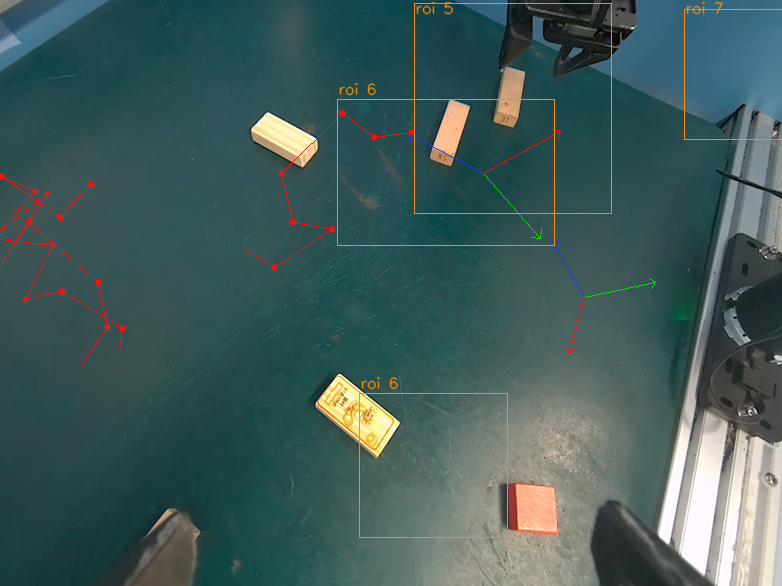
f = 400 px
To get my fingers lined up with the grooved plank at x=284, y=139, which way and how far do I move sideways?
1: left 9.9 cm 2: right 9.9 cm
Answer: 1
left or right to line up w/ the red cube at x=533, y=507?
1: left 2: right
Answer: 2
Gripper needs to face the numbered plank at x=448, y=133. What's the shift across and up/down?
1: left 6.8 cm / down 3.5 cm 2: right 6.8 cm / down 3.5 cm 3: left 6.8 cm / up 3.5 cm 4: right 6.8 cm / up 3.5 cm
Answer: 4
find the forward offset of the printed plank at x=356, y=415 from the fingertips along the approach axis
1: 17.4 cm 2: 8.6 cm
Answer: 1
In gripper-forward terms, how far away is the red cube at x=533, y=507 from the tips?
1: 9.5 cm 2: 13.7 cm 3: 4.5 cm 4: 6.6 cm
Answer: 2
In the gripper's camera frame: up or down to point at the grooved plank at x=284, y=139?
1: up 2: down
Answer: 1
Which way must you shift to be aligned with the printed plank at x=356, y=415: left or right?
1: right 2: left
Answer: 2
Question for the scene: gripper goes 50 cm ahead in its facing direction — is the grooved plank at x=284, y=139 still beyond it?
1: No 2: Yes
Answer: 1
